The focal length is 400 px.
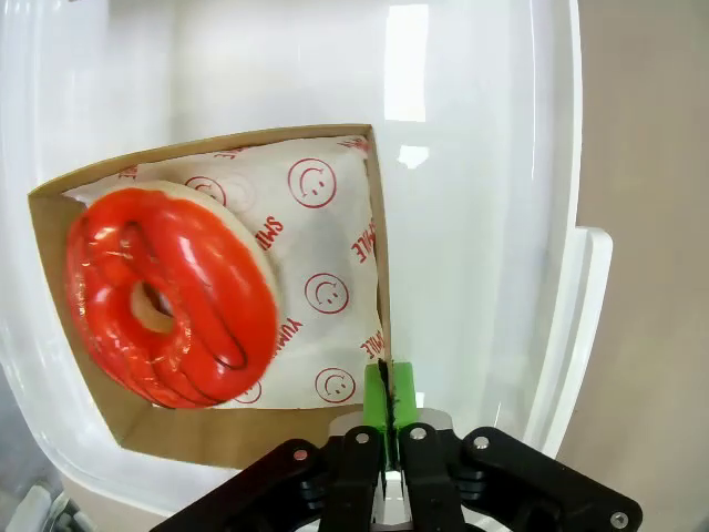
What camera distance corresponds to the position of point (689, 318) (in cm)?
17.1

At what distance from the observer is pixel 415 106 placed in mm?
135

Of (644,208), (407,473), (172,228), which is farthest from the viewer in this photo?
(644,208)

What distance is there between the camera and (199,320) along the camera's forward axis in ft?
0.429

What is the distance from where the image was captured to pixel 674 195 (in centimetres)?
14.9

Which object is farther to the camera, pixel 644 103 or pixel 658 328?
pixel 658 328

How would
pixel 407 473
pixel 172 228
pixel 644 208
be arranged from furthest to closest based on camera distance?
pixel 644 208 > pixel 172 228 > pixel 407 473

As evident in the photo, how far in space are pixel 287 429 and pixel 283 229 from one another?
8.5 cm

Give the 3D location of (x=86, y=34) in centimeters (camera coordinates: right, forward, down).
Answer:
(-10.3, 11.5, -9.5)

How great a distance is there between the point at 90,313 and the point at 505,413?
0.625 ft

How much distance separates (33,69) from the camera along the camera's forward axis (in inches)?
4.61

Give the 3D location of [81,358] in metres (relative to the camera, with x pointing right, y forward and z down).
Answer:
(-0.120, 0.152, 0.038)

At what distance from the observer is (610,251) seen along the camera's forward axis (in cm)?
14.7

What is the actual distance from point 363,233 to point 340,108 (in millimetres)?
46

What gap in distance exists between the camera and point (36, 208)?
130 mm

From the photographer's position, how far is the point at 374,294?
0.499ft

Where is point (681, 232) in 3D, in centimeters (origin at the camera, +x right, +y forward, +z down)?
(17.2, 15.5, -2.2)

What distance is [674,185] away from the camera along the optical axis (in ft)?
0.483

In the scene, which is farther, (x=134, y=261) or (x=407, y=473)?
(x=134, y=261)

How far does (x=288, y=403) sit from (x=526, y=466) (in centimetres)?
11.0

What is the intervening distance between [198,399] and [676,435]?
30.6 cm
